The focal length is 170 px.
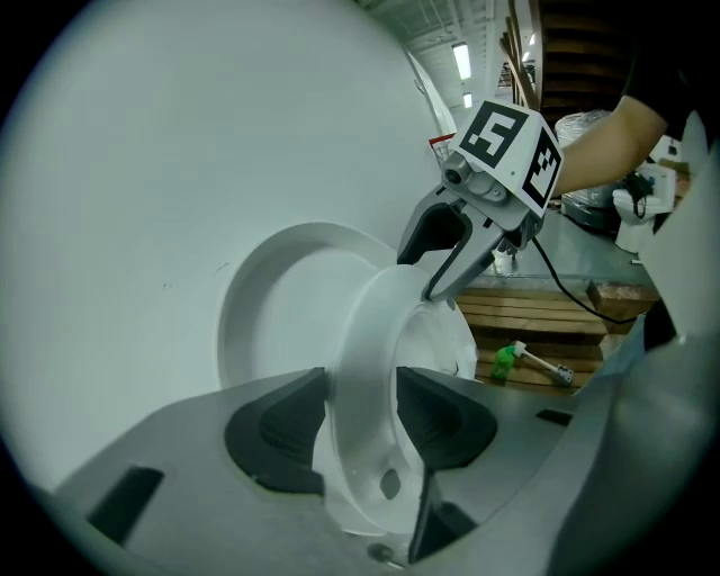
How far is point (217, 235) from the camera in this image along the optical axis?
14.9 centimetres

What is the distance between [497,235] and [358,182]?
1.030 feet

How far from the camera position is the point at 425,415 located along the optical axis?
0.063 metres

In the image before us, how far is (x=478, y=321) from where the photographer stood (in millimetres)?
859

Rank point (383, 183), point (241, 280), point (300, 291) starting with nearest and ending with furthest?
point (241, 280), point (300, 291), point (383, 183)

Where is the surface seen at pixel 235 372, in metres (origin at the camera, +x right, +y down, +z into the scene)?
(-0.108, 0.076, 0.119)

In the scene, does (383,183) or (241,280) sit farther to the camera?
(383,183)

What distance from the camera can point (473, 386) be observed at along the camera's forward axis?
5.4 centimetres

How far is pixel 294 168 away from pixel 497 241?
0.917 feet

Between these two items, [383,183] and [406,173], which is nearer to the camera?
[383,183]

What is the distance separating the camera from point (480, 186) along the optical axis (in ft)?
0.379

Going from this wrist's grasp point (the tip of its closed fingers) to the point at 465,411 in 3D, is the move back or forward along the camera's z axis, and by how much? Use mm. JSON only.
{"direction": "back", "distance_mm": 66}

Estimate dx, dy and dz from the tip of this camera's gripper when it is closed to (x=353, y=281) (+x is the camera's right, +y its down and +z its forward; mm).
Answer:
(-18, -59, 143)

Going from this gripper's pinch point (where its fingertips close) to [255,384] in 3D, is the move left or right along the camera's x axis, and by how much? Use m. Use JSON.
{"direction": "left", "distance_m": 0.050}

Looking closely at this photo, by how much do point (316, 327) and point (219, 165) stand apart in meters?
0.233

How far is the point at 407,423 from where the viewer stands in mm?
76

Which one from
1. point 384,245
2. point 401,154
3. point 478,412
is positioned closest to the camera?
point 478,412

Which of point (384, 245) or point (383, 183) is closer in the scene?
point (384, 245)

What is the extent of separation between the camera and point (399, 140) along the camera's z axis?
52.1cm

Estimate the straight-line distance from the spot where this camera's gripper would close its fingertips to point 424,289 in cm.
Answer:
9.7

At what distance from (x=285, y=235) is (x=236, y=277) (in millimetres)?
63

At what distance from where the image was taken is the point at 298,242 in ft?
0.600

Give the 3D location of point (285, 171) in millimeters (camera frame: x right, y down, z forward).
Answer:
(-111, -168, 211)

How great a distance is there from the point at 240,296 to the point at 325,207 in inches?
7.95

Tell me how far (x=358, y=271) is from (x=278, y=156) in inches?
8.42

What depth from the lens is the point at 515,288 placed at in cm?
89.7

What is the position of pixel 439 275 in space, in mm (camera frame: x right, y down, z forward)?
(75, -10, 153)
